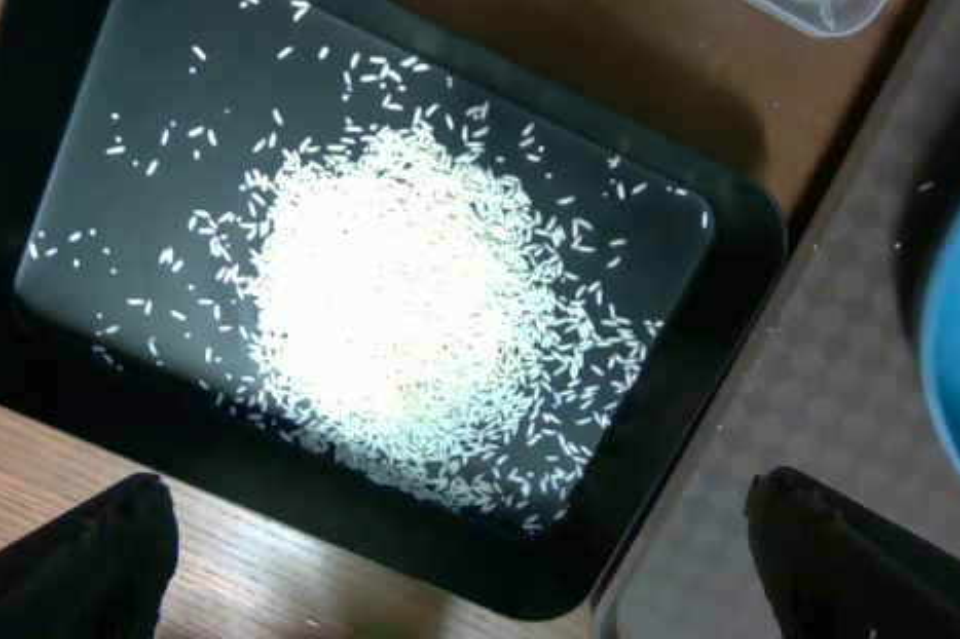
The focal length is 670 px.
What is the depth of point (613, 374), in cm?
27.7
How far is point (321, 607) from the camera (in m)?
0.30
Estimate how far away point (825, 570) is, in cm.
7.8
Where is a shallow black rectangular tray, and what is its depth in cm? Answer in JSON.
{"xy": [523, 576], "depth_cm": 27.7}
